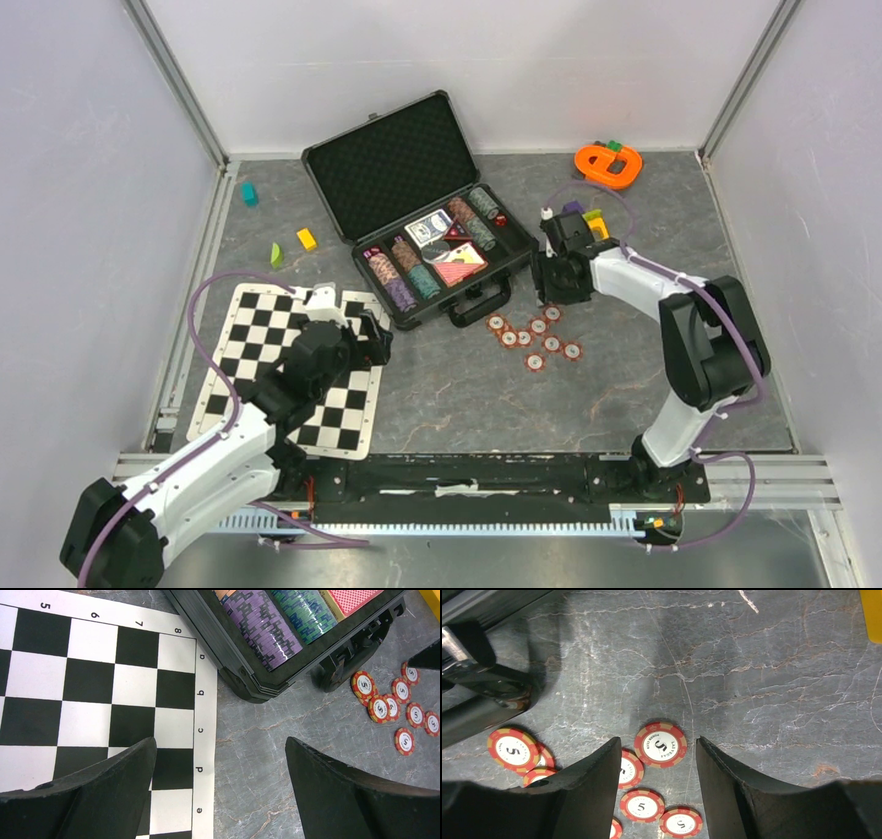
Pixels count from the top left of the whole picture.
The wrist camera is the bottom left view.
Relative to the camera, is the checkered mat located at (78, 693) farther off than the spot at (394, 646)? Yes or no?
No.

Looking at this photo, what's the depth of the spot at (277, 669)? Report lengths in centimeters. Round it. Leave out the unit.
19

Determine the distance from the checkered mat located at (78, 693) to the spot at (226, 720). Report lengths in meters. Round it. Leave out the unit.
0.13

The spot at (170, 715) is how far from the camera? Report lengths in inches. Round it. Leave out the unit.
8

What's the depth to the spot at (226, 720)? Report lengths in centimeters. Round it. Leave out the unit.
23

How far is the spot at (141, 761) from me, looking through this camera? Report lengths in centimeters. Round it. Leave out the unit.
12

